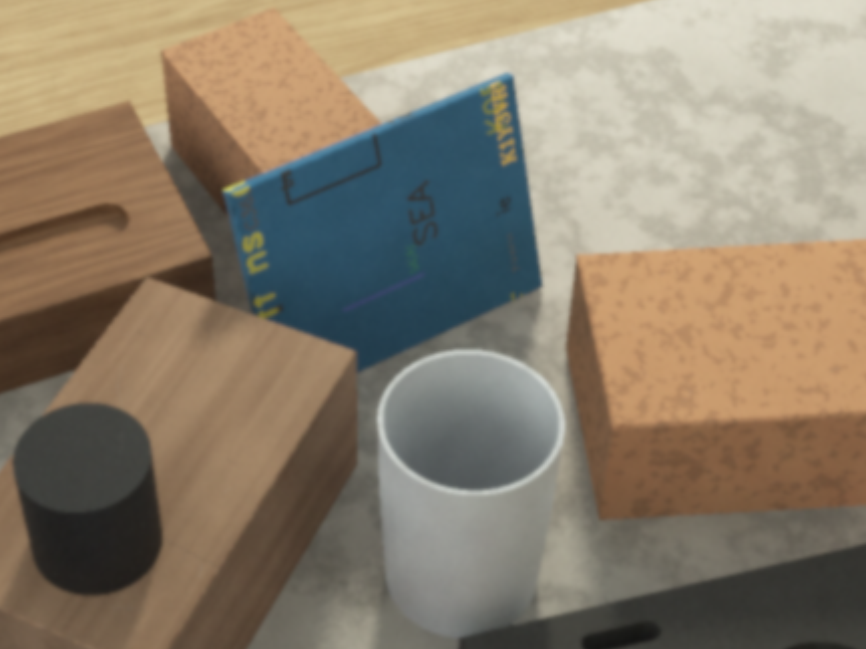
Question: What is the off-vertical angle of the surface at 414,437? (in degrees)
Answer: 2°

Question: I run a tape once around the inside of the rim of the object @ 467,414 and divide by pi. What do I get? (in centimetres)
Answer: 4.4 cm

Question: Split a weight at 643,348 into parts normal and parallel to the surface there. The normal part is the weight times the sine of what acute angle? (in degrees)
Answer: 90°

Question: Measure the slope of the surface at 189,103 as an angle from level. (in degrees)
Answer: 89°

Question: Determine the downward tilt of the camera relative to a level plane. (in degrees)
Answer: 48°

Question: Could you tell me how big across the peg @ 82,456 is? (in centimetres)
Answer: 3.3 cm

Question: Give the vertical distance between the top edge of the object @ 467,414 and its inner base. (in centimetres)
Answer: 6.3 cm

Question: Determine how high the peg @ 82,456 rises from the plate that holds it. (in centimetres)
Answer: 3.4 cm

